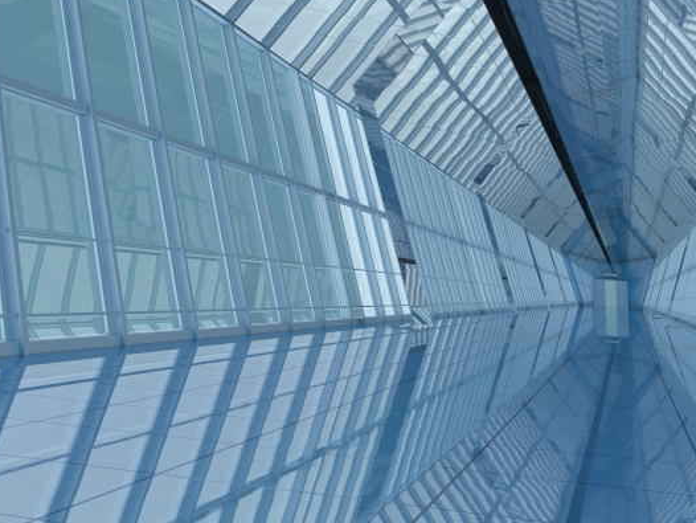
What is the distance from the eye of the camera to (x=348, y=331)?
18.3 metres

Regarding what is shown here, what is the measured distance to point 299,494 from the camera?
14.7 feet

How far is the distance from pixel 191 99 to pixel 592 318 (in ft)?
59.4

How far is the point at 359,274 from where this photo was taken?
2180cm

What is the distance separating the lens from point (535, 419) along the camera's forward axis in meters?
7.68

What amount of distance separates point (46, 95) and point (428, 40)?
581cm

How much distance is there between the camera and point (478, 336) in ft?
65.1

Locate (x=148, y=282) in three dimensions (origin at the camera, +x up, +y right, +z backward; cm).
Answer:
(-55, -540, -3214)

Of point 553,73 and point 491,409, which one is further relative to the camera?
point 553,73

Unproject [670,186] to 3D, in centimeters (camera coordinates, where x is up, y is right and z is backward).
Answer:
(231, 984, -3608)

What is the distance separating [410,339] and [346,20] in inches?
188

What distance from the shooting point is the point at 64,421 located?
19.3ft

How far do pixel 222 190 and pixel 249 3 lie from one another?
253cm

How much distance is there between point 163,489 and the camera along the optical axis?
14.3 feet

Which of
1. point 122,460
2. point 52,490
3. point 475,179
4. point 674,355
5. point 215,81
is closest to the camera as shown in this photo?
point 52,490

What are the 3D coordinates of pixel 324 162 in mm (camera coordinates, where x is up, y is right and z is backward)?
(3249, -765, -39484)

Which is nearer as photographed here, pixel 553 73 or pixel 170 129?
pixel 553 73

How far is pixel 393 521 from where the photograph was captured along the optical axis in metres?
4.15

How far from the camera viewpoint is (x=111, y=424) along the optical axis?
19.4 feet

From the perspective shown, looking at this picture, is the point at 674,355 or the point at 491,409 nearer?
the point at 491,409

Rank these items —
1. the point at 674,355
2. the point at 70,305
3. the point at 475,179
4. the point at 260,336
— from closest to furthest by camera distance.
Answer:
the point at 260,336
the point at 674,355
the point at 70,305
the point at 475,179

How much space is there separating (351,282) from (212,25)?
30.9ft

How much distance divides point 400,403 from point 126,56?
29396 millimetres
